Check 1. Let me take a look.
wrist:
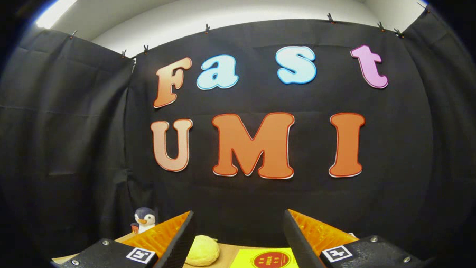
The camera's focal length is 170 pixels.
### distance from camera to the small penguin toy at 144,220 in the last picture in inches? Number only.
22.1

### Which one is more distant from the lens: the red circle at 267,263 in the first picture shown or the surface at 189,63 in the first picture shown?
surface at 189,63 in the first picture shown

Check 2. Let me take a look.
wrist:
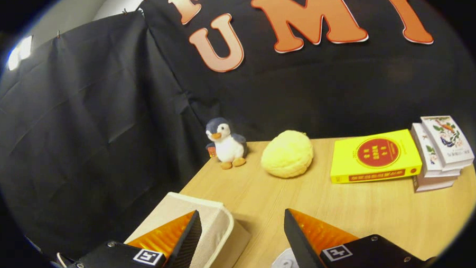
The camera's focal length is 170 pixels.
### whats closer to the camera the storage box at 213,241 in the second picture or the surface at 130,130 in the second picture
storage box at 213,241 in the second picture

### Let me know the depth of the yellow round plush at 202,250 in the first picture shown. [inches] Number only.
18.2

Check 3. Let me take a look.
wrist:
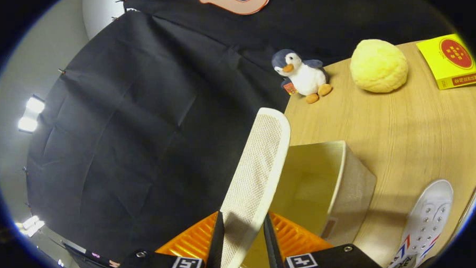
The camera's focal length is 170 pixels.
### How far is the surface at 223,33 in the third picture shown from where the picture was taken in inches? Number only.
31.8

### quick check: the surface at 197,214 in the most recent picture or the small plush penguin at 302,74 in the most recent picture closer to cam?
small plush penguin at 302,74 in the most recent picture

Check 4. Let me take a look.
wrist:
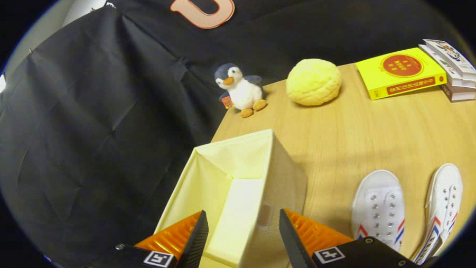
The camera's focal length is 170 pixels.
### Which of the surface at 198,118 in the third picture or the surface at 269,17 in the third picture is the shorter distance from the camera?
surface at 269,17 in the third picture

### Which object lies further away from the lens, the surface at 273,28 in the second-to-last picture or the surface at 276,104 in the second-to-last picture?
surface at 276,104 in the second-to-last picture

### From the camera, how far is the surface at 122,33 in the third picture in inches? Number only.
28.2

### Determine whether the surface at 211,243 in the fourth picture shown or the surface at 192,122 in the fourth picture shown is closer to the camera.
surface at 211,243 in the fourth picture shown

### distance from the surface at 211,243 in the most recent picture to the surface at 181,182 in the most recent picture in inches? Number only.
7.8

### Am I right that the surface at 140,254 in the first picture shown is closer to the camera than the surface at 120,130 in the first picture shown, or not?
yes

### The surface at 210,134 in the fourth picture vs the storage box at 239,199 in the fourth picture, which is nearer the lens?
storage box at 239,199 in the fourth picture

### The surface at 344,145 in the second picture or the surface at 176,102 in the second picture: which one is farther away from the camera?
surface at 176,102 in the second picture

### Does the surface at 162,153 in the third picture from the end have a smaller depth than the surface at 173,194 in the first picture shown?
no

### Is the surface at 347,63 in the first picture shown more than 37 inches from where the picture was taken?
no

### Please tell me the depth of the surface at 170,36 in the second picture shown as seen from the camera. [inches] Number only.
32.2

